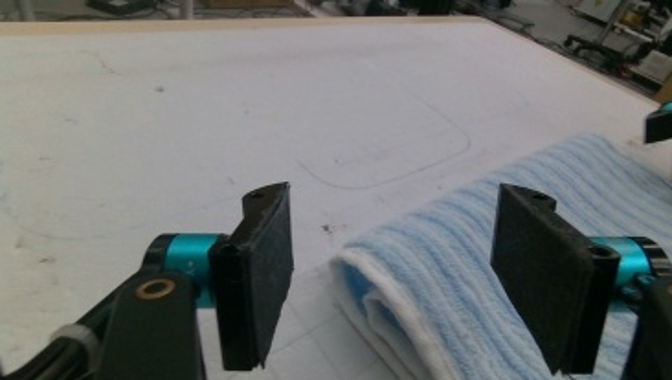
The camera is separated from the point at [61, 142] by 21.0 centimetres.
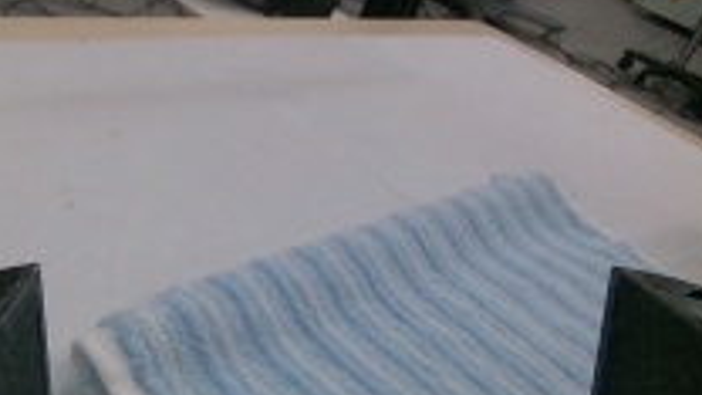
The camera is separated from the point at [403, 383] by 23.2 centimetres.
